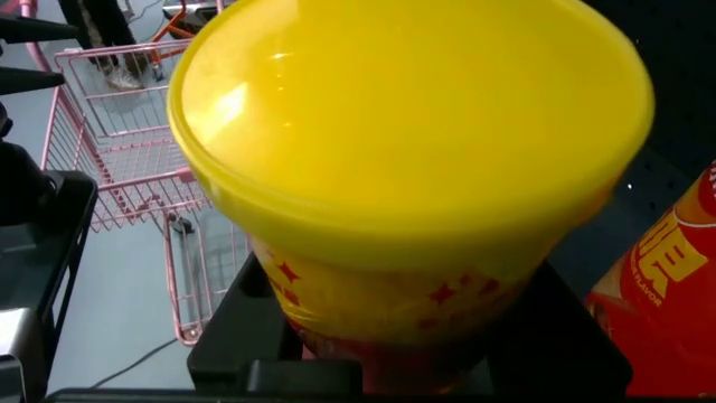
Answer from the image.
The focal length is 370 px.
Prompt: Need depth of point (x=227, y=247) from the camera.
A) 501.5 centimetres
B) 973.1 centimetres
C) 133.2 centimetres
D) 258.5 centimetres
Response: C)

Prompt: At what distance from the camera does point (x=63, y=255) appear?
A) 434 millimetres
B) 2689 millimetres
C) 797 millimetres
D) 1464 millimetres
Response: A)

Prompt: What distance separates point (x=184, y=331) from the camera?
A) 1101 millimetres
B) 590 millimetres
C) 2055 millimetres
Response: A)

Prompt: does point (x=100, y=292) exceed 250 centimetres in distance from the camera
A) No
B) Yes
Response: A)

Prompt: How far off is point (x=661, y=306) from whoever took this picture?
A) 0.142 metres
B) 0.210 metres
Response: A)

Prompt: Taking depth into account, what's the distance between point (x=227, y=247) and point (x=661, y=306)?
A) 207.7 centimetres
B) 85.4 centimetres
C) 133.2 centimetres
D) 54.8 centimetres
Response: C)

